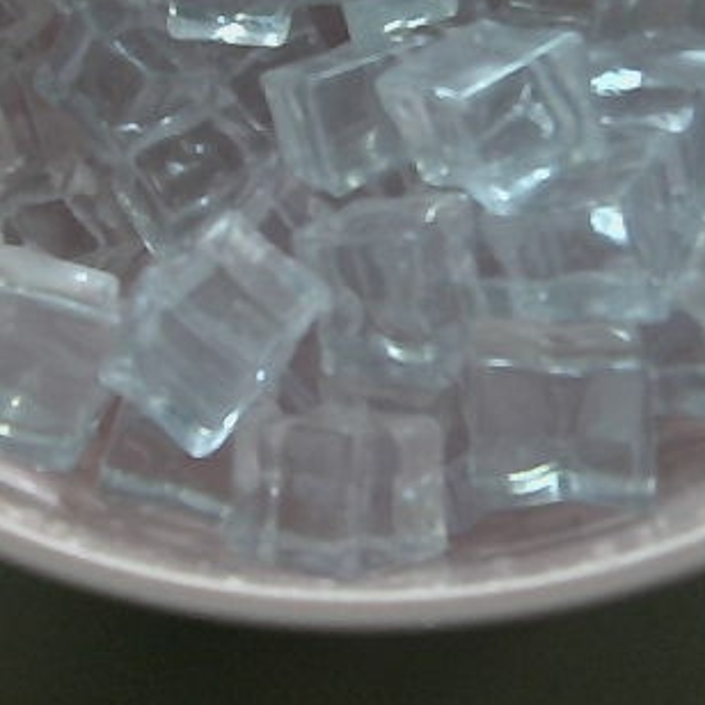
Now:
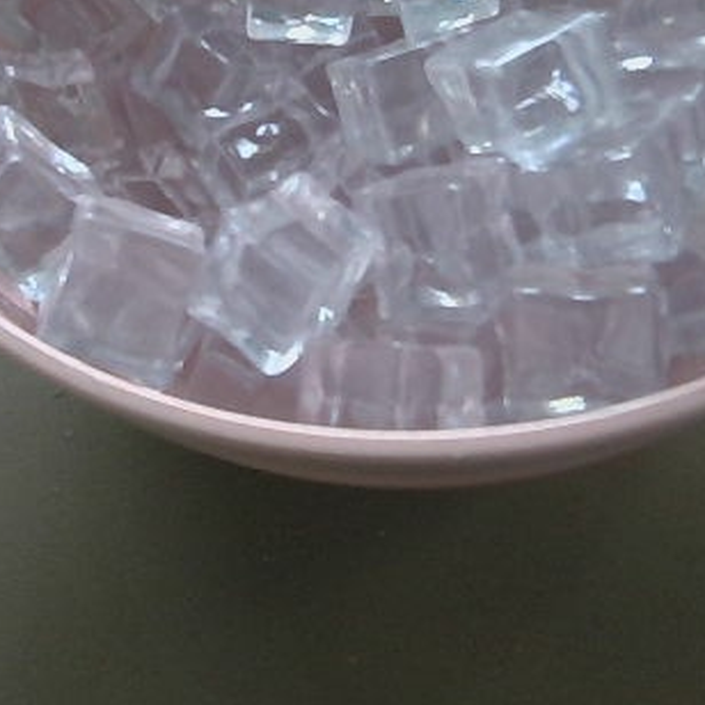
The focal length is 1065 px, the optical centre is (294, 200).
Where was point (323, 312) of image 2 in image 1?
[261, 375]
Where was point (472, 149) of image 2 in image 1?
[429, 179]
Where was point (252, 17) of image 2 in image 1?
[174, 13]
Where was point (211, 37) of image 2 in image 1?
[127, 37]
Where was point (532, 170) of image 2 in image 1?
[500, 214]
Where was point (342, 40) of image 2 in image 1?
[278, 40]
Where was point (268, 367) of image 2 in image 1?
[196, 448]
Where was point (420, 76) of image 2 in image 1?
[369, 95]
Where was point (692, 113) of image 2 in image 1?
[681, 145]
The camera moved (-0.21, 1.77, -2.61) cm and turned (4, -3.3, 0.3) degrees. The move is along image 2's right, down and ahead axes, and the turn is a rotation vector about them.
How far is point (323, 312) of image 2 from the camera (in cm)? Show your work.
Match in image 1: (261, 375)
Lens distortion: small
Corrected for the turn = (261, 375) rotated by (-4, 3.3, -0.3) degrees = (323, 452)
Shift in y = 452 - 312 = 140 px
Pixels from centre = 452 - 200 = 252 px
Depth = (focal length * move down - pixels from centre * move ahead) / shift = (1065 * 1.77 - 252 * (-2.61)) / 140 = (1885.05 - (-657.72)) / 140 = 2542.77 / 140 = 18.2 cm
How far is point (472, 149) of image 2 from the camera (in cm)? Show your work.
Match in image 1: (429, 179)
Lens distortion: small
Corrected for the turn = (429, 179) rotated by (-4, 3.3, -0.3) degrees = (492, 253)
Shift in y = 253 - 149 = 104 px
Pixels from centre = 253 - 200 = 53 px
Depth = (focal length * move down - pixels from centre * move ahead) / shift = (1065 * 1.77 - 53 * (-2.61)) / 104 = (1885.05 - (-138.33)) / 104 = 2023.38 / 104 = 19.5 cm
